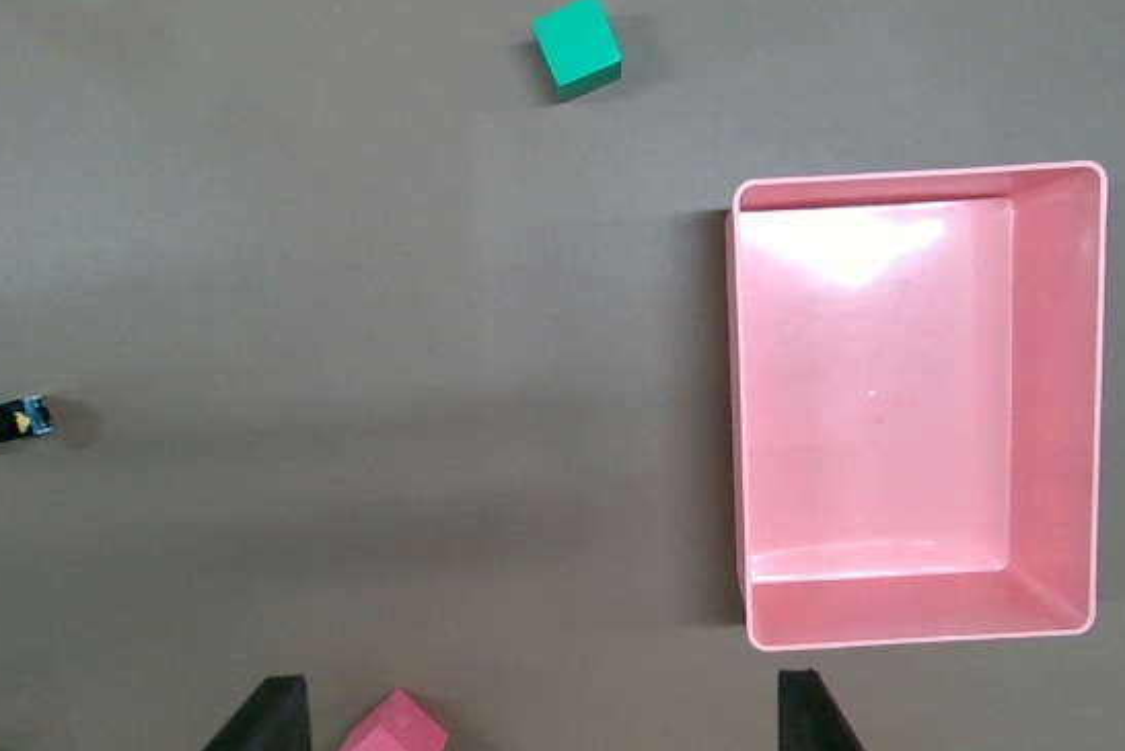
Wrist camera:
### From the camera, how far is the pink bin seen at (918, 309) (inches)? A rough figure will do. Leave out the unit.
24

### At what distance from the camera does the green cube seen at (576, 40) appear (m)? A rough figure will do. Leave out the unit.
0.56

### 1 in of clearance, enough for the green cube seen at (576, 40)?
no

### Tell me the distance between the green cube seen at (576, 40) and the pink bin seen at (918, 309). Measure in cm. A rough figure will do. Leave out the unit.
33

